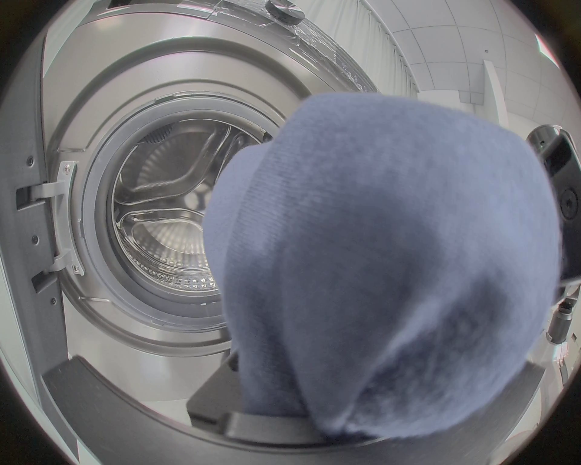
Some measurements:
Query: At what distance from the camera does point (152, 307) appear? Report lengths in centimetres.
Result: roughly 16.4 centimetres
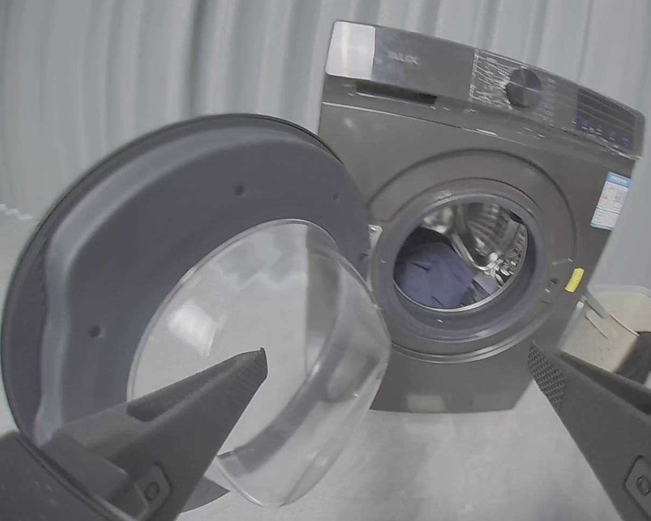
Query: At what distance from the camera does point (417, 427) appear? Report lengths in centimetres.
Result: roughly 67.5 centimetres
